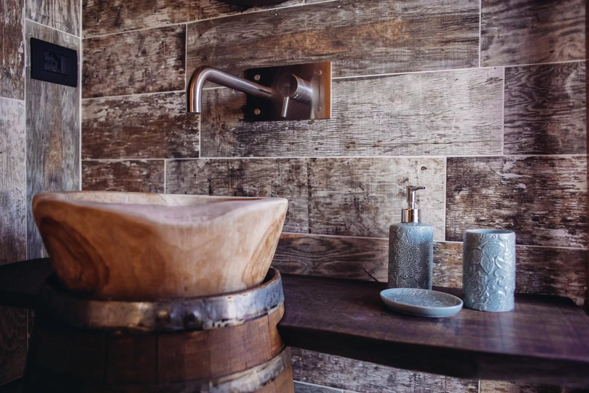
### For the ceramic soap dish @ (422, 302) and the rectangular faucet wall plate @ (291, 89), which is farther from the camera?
The rectangular faucet wall plate is further away.

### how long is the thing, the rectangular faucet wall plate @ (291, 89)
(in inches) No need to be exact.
around 6 in

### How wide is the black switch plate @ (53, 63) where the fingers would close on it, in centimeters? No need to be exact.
Roughly 11 cm.

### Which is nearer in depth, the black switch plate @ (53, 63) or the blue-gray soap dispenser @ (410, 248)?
The nearer one is the blue-gray soap dispenser.

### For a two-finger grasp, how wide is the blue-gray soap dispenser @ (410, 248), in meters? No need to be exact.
roughly 0.07 m

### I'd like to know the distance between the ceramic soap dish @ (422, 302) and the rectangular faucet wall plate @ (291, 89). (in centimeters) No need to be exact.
~42 cm

